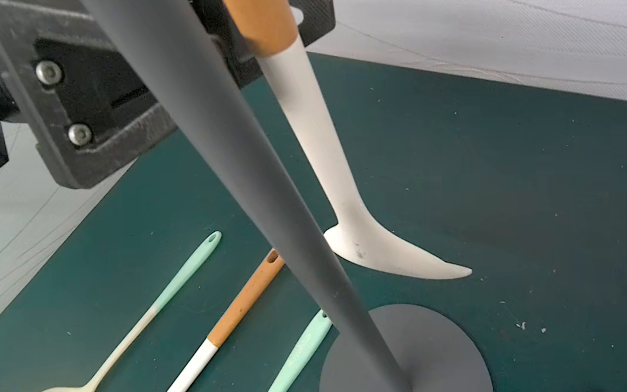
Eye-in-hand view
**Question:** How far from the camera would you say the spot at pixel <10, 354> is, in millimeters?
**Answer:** 511

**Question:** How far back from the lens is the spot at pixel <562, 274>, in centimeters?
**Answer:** 34.8

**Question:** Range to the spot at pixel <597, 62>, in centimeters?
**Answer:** 43.7

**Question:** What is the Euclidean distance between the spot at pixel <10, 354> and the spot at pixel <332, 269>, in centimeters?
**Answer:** 57.7

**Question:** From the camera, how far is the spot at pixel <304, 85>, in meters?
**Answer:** 0.138

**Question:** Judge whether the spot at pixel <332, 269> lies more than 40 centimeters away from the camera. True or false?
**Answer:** False.

